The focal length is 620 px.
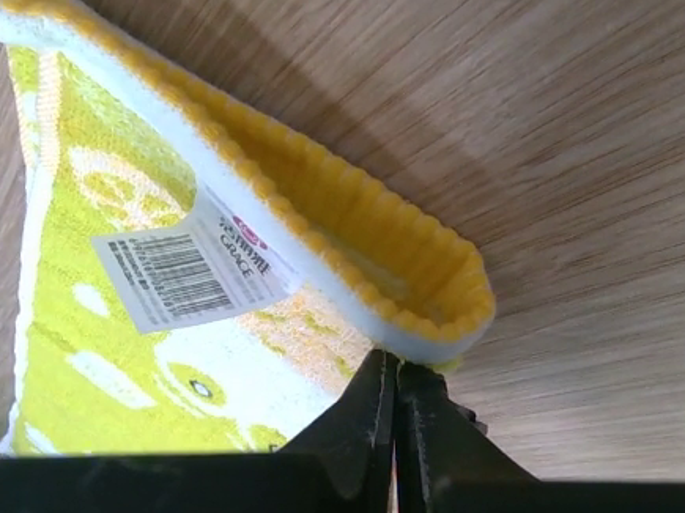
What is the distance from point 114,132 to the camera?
145 mm

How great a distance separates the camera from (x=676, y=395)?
112 millimetres

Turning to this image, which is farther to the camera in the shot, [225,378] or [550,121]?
[225,378]

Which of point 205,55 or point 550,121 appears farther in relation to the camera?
point 205,55

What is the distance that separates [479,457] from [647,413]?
59 mm

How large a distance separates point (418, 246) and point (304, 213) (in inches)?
0.98

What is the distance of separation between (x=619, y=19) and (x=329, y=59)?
1.95 inches

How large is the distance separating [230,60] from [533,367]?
0.290 ft

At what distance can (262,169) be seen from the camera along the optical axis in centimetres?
12.4

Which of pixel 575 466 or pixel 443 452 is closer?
pixel 443 452

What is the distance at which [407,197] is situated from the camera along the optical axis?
120 millimetres

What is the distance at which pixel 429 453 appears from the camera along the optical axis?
81 millimetres

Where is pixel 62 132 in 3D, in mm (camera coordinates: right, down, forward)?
(-66, -29, 154)

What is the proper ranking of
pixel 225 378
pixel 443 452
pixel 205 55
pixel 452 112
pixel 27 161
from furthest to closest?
pixel 225 378
pixel 27 161
pixel 205 55
pixel 452 112
pixel 443 452

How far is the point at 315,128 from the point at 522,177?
42 millimetres

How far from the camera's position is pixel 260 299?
0.489 feet

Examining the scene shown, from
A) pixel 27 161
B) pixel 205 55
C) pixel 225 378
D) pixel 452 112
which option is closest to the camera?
pixel 452 112

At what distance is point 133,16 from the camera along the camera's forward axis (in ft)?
0.431

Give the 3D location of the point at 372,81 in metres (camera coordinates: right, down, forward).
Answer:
(0.005, -0.030, 0.108)

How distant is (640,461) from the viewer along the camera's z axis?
129mm

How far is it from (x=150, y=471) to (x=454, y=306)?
0.092m

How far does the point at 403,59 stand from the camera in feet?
0.336

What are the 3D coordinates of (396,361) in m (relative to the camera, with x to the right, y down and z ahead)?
(0.012, 0.023, 0.131)
